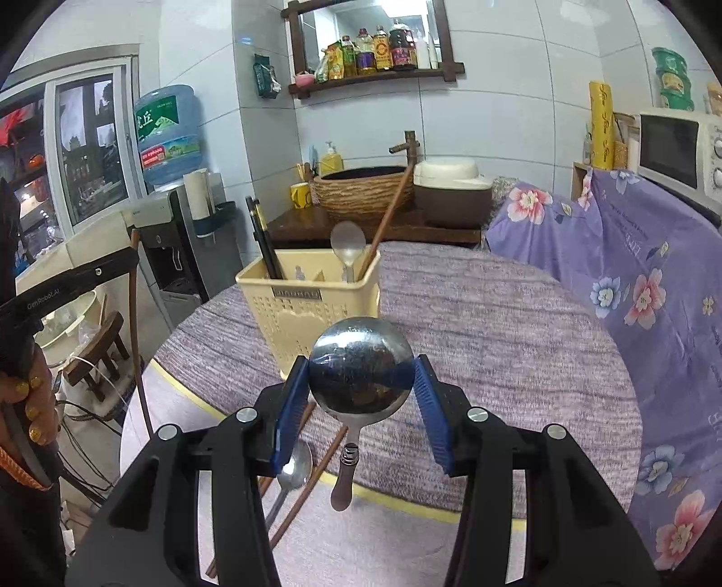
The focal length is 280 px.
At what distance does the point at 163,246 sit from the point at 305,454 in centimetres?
101.3

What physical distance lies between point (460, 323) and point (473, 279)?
0.136 meters

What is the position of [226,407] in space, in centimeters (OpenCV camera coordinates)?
(-17.7, 15.2, 31.0)

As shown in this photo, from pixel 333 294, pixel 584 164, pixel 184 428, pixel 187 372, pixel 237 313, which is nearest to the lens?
pixel 333 294

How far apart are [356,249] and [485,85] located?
110.4cm

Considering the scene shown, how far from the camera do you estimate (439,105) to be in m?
0.939

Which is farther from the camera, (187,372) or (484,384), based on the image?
(187,372)

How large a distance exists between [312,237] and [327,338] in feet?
2.715

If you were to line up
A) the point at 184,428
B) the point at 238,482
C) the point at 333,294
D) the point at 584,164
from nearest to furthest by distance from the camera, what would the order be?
1. the point at 238,482
2. the point at 333,294
3. the point at 184,428
4. the point at 584,164

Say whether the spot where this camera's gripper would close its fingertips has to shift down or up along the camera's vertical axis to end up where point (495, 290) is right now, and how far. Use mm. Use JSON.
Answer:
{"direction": "up", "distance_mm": 39}

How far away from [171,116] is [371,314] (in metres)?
1.028

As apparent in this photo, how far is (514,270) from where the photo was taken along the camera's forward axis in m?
0.496

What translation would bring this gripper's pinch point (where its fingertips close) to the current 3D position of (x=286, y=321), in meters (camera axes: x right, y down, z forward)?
(-0.079, -0.006, 0.150)

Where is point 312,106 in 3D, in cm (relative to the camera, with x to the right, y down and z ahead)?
(-23.4, -86.5, 108.0)

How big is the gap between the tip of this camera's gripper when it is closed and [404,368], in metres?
0.021

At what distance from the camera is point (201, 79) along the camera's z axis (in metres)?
0.726

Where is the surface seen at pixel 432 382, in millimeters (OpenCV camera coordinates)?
(26, 34, 97)

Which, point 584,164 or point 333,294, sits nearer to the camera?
point 333,294

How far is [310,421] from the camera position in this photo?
0.288 metres

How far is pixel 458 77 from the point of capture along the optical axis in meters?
0.844

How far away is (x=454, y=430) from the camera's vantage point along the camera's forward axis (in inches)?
2.82

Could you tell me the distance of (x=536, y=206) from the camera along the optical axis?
63.2cm

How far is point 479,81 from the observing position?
2.697 ft

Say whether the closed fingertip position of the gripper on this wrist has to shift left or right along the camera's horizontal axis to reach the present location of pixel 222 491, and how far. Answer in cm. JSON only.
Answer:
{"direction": "left", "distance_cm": 3.3}

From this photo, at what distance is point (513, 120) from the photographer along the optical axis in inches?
34.18

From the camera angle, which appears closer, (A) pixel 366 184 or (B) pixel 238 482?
(B) pixel 238 482

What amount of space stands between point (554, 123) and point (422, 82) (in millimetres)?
596
